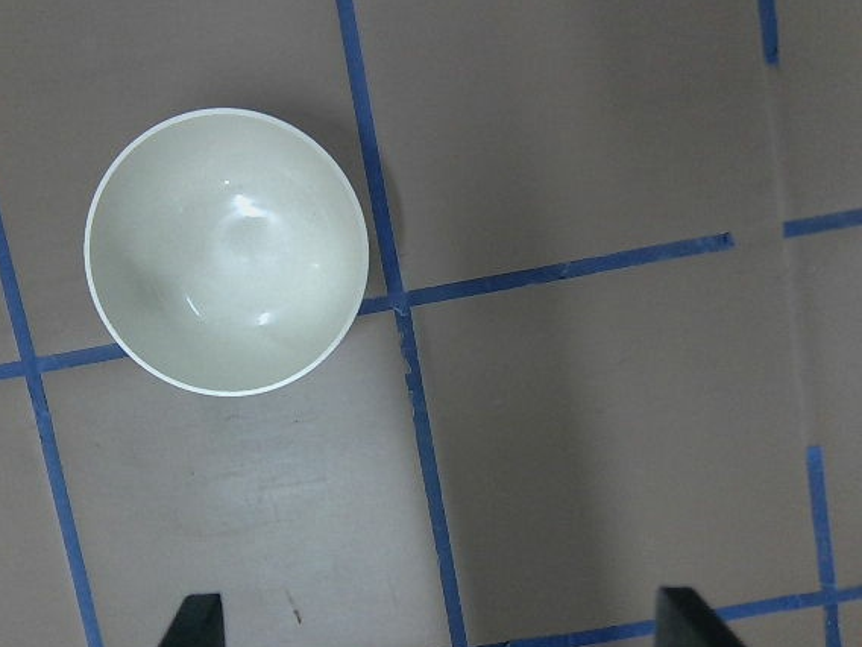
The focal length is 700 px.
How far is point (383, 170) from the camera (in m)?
0.432
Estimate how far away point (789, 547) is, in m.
0.452
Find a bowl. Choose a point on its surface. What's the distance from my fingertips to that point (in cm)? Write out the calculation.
Where the fingertips would meet: at (435, 604), depth: about 16.0 cm
Bowl: at (226, 249), depth: about 43.8 cm
Forward = object depth - fingertip depth = 43.8 - 16.0 = 27.8 cm
Right of the fingertips: about -10.8 cm
Down from the fingertips: about -12.1 cm
Straight-line distance = sqrt(forward^2 + right^2 + down^2) = sqrt(27.8^2 + (-10.8)^2 + (-12.1)^2) = 32.2 cm
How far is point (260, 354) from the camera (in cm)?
42.7
